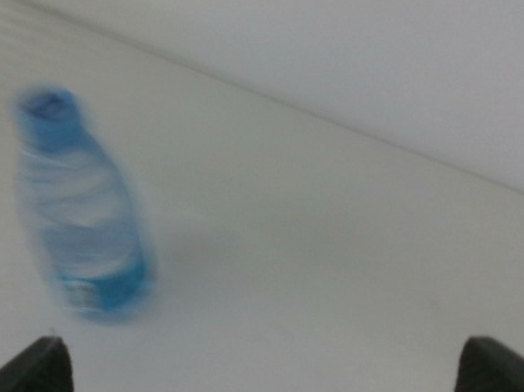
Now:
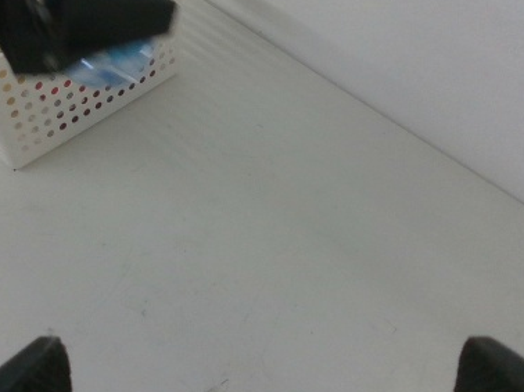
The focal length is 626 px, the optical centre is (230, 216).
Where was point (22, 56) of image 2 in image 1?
moved
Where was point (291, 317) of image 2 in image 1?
[163, 350]
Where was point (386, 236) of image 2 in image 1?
[266, 222]
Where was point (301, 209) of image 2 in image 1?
[158, 210]
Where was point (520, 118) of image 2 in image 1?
[391, 52]
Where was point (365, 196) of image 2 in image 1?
[233, 179]
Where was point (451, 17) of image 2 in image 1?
out of view
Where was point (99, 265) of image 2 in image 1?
out of view
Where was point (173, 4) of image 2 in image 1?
moved
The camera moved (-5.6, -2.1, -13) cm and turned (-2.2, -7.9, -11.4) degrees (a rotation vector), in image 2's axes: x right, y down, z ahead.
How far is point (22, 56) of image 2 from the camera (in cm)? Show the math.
Same point in image 1: it moved, so can't triangulate
Estimated depth ≈ 29.3 cm
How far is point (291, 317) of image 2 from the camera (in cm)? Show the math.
Same point in image 1: (163, 350)
Lens distortion: small
Without the rotation = (163, 350) rotated by (2.2, 7.9, 11.4) degrees = (227, 317)
Disparity in x = 227 - 291 = -64 px
Pixels from centre = 227 - 230 = -3 px
Depth = (focal length · move right - pixels from centre · move ahead) / disparity = (626 · (-5.6) - (-3) · (-13)) / (-64) = (-3505.6 - 39) / (-64) = -3544.6 / (-64) = 55.4 cm
